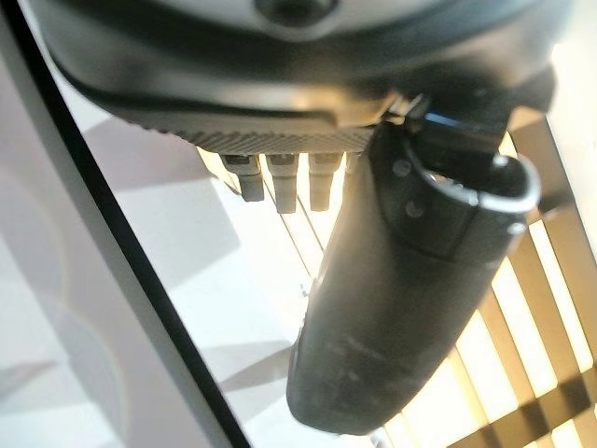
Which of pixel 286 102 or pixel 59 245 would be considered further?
pixel 59 245

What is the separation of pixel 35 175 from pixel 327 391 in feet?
0.538

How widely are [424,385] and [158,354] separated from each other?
141 mm

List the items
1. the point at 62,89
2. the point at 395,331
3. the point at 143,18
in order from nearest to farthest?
the point at 143,18 → the point at 395,331 → the point at 62,89

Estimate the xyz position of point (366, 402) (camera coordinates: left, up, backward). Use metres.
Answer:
(-0.016, -0.049, -0.084)

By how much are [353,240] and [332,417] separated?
0.064 meters

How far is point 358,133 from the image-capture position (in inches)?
2.48

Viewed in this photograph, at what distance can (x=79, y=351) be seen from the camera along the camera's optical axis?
0.152 m

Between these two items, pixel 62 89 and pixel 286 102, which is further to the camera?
pixel 62 89

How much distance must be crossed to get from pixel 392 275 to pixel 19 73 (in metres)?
0.184

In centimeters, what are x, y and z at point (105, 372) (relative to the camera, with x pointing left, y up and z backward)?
(11.2, -7.4, -15.6)

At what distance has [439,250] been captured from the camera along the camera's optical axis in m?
0.054

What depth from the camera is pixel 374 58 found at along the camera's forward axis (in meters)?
0.045

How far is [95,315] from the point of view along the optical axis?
0.149 m

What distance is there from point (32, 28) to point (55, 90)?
0.091ft

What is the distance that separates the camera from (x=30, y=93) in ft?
0.419

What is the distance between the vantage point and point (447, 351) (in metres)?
0.070

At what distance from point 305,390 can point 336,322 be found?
0.105 feet

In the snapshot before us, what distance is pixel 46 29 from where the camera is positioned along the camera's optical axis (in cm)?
4.8

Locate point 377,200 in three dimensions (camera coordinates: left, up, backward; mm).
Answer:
(-13, 7, -56)

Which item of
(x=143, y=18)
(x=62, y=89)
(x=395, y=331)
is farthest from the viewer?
(x=62, y=89)

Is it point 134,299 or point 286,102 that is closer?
point 286,102

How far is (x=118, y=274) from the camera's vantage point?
146 mm
